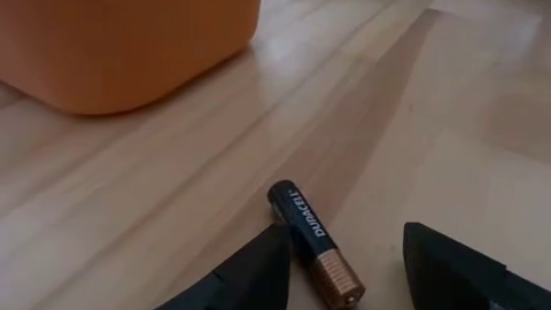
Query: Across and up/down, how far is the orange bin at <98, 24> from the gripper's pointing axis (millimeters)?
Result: left: 78 / up: 61
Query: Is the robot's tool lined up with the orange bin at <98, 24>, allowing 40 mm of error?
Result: No
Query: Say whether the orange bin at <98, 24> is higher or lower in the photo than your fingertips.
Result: Higher
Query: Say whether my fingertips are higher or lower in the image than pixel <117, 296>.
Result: Higher
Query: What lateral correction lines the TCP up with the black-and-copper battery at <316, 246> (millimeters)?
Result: left: 7
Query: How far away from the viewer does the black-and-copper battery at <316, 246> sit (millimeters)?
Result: 99
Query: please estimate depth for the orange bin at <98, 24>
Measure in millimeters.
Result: 120
